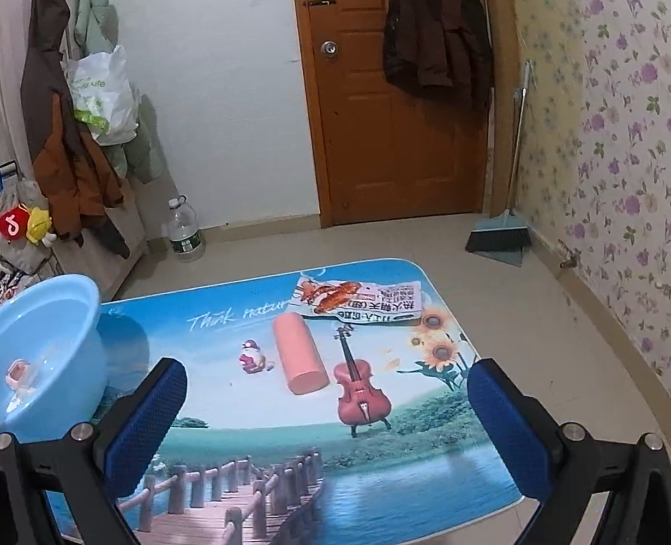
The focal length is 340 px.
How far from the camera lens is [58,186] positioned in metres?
0.817

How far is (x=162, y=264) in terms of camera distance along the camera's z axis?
1.608 m

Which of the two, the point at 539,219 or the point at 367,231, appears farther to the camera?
the point at 367,231

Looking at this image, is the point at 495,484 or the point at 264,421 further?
the point at 264,421

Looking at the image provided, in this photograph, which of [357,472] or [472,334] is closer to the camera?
[357,472]

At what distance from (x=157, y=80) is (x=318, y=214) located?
1.085 metres

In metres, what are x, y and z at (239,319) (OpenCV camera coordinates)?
(-0.117, 0.057, 0.391)

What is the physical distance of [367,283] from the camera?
1.347 ft

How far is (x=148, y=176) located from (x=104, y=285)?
0.532m

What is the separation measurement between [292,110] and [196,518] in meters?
1.538

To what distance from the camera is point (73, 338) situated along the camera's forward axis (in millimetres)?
333

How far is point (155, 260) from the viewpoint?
5.400 ft

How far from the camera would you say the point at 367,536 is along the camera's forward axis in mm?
178

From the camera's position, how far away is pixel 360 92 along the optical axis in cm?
136.8

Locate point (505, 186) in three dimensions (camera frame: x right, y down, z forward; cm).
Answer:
(84.5, -42.1, 146.3)

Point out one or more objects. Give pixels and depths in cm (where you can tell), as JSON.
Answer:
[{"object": "pink cylinder", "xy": [299, 354], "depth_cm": 30.0}, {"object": "basin", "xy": [37, 357]}, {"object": "snack packet", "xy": [359, 299], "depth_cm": 39.4}]

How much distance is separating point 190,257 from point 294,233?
55.7 centimetres

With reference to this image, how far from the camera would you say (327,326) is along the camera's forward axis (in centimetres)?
36.9
